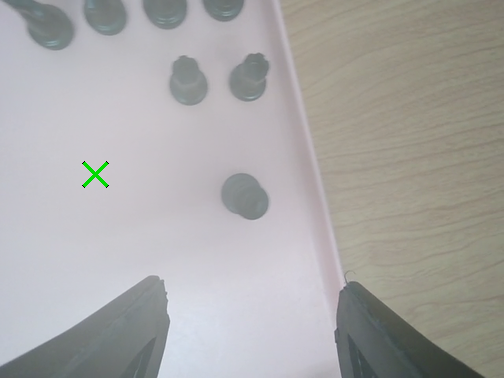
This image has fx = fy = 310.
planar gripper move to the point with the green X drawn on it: 73 mm left / 17 mm up
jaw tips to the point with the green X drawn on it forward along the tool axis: 56 mm
